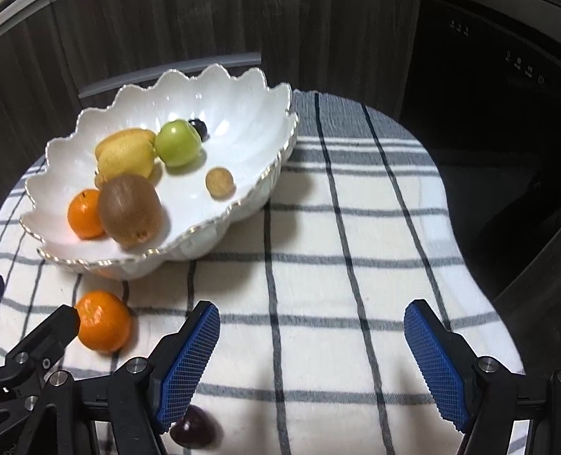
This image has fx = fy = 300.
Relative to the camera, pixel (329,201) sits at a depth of 27 cm.
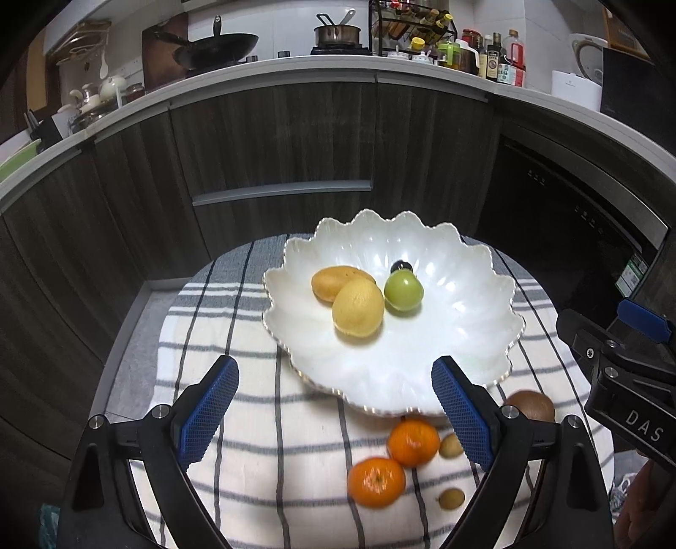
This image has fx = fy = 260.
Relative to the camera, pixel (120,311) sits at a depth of 77 cm.
